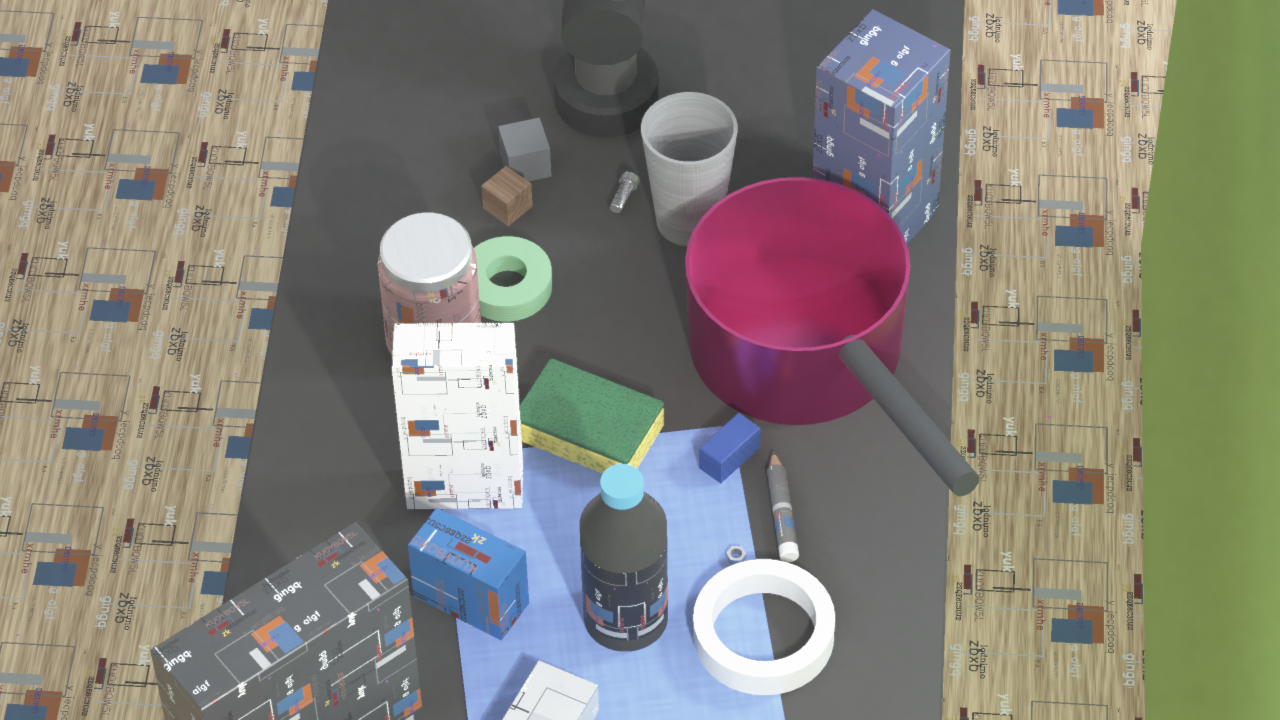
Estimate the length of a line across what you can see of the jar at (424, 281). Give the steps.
Actual size ≈ 7.3 cm
Endpoints: (380, 286), (477, 276)
Size in pixels = √((477 - 380)² + (286 - 276)²) = 98 px
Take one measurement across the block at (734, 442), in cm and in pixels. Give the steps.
Actual size ≈ 5.2 cm
Endpoints: (704, 471), (755, 424)
Size in pixels = √((755 - 704)² + (471 - 424)²) = 69 px
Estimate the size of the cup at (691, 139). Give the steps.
Actual size ≈ 9.7 cm
Endpoints: (683, 92), (704, 214)
Size in pixels = √((704 - 683)² + (214 - 92)²) = 124 px
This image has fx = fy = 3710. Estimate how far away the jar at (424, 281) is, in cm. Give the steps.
Depth = focal length × actual size / size in pixels = 3710 × 7.3 / 98 = 276.4 cm
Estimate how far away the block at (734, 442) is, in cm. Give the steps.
Depth = focal length × actual size / size in pixels = 3710 × 5.2 / 69 = 279.6 cm
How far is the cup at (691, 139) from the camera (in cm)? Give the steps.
Depth = focal length × actual size / size in pixels = 3710 × 9.7 / 124 = 290.2 cm
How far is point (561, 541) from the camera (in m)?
2.761
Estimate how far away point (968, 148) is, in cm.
424.1
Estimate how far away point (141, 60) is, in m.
4.341
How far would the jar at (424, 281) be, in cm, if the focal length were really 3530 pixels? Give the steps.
Depth = focal length × actual size / size in pixels = 3530 × 7.3 / 98 = 262.9 cm
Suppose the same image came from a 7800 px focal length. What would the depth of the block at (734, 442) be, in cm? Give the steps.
Depth = focal length × actual size / size in pixels = 7800 × 5.2 / 69 = 587.8 cm
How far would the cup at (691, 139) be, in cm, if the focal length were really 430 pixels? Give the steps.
Depth = focal length × actual size / size in pixels = 430 × 9.7 / 124 = 33.6 cm
